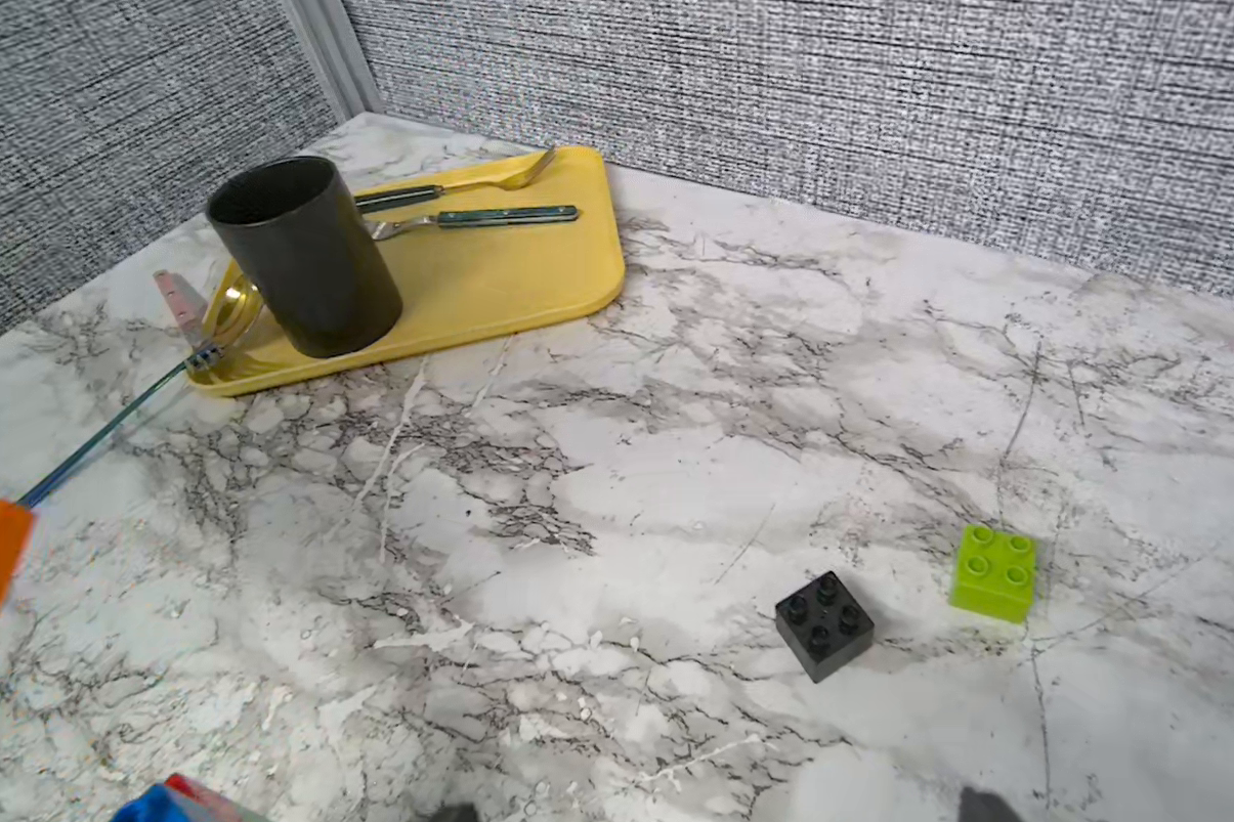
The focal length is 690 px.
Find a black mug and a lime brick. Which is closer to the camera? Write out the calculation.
Black mug: pixel (310, 289), depth ~ 44.2 cm
Lime brick: pixel (993, 558), depth ~ 31.0 cm
Depths: 31.0 < 44.2
Closer to the camera: lime brick
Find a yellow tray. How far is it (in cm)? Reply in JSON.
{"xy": [481, 280], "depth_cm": 52.0}
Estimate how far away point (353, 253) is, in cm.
45.3
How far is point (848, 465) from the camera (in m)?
0.380
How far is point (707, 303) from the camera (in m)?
0.481
